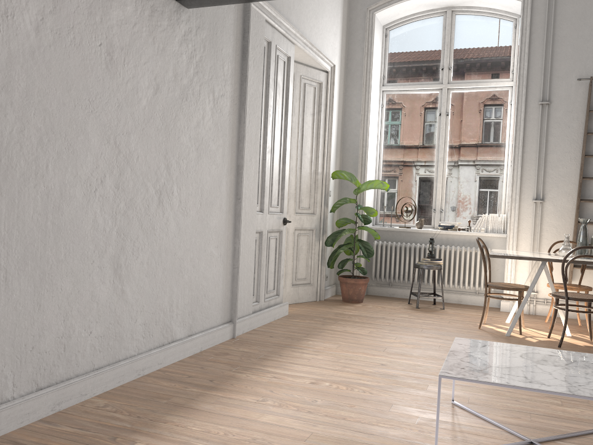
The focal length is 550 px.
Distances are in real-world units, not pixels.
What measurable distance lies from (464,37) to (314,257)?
357 cm

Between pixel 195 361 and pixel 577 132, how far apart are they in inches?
202

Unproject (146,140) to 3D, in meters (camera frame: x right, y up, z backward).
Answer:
(-0.94, 0.51, -3.43)

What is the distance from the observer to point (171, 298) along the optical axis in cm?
378

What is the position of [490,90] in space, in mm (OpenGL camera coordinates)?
(2540, 1730, -7153)

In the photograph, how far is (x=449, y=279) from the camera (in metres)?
7.13

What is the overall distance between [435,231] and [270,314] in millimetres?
2857

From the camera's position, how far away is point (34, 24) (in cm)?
260

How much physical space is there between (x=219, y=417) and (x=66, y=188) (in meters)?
1.43

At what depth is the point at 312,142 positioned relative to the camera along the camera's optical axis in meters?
6.58

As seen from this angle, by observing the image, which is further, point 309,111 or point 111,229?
point 309,111

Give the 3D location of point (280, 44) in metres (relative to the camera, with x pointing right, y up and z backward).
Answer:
(-0.16, 1.73, -5.33)

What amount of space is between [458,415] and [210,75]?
2889 millimetres

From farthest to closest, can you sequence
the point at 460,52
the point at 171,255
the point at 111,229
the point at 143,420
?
the point at 460,52
the point at 171,255
the point at 111,229
the point at 143,420

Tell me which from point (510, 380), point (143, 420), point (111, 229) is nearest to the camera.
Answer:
point (510, 380)

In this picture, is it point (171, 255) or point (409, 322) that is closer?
point (171, 255)

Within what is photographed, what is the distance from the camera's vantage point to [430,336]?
5.03 meters

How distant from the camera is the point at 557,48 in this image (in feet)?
21.1

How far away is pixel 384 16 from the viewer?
24.2 ft

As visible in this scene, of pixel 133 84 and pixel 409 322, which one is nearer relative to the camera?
pixel 133 84

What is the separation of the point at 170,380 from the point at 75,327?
2.44 ft

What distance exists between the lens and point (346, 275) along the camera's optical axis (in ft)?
23.0

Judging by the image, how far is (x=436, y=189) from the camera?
740 cm
